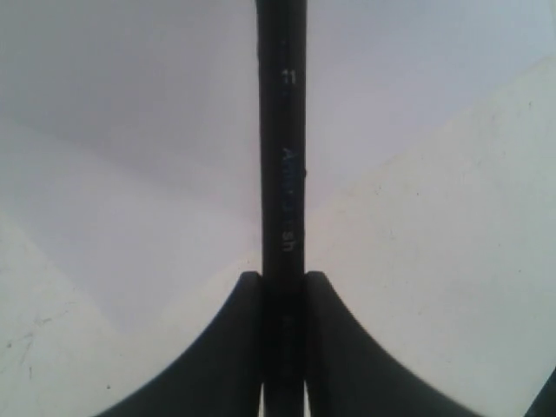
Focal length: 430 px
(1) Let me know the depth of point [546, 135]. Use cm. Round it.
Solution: 20 cm
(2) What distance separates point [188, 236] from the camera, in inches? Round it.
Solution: 6 in
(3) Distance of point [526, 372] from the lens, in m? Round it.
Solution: 0.24 m
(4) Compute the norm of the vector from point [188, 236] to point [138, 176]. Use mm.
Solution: 28 mm
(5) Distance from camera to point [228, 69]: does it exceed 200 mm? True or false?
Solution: False
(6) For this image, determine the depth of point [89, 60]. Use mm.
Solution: 127 mm
